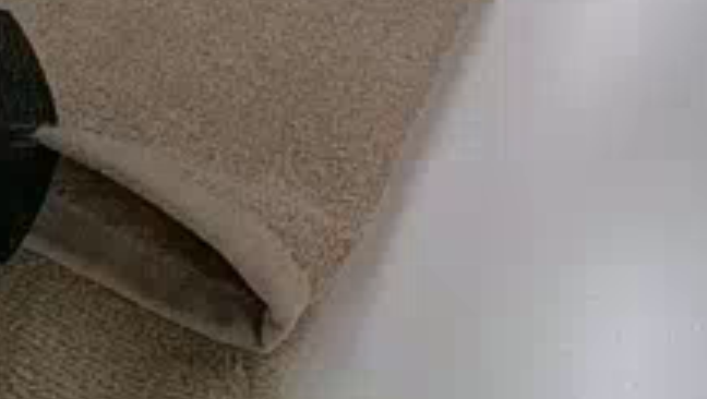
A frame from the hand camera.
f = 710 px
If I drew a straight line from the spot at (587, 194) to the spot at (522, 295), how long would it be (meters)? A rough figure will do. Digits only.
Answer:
0.07
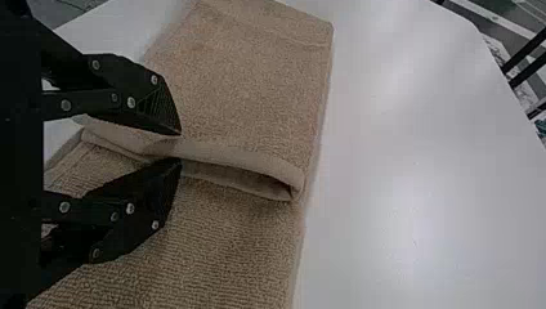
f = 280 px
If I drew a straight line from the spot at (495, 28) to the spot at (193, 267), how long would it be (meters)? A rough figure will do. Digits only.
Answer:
5.33
